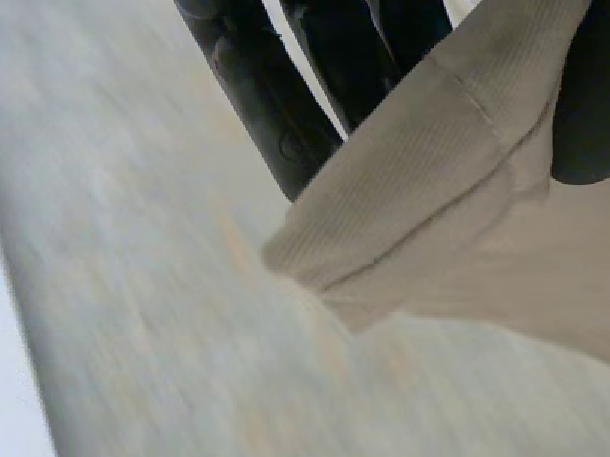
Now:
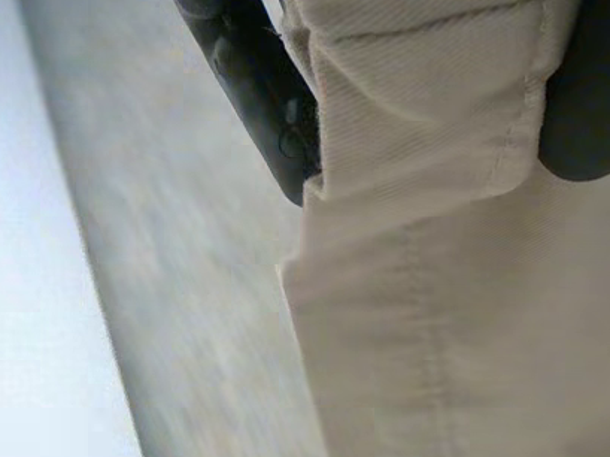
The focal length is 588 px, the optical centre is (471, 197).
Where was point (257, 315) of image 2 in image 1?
[138, 150]
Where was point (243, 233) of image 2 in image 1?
[128, 66]
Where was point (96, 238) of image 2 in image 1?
out of view
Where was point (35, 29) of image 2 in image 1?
out of view
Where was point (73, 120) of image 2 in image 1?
out of view
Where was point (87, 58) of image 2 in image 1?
out of view
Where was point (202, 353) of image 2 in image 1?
[78, 183]
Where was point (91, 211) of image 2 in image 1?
out of view
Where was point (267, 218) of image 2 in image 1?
[154, 53]
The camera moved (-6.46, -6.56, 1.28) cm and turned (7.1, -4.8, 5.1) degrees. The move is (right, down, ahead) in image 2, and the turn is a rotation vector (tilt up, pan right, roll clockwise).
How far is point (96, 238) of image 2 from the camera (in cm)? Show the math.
Same point in image 1: out of view, so can't triangulate
Estimated depth ≈ 62.3 cm
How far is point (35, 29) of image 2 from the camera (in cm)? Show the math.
Same point in image 1: out of view, so can't triangulate
Estimated depth ≈ 68.6 cm
